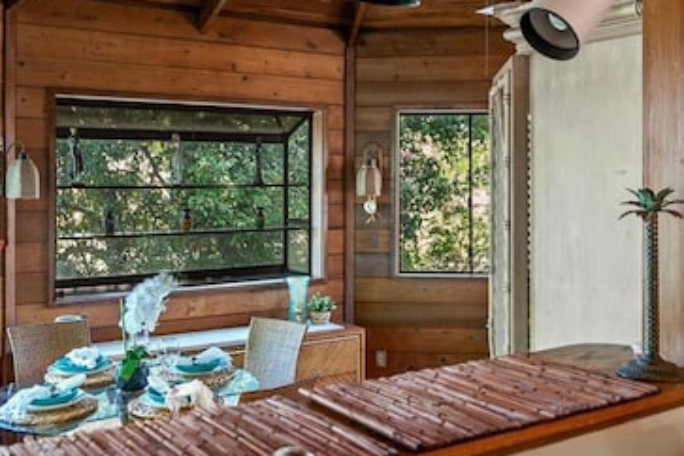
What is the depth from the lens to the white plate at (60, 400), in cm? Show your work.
Opposite edges: (27, 405), (84, 396)
True span across the line of sight ~ 20.4 cm
Apparent span = sqrt((84 - 27)**2 + (405 - 396)**2) = 58 px
Focal length ~ 740 px
Depth = focal length * true span / apparent span = 740 * 20.4 / 58 = 260.3 cm
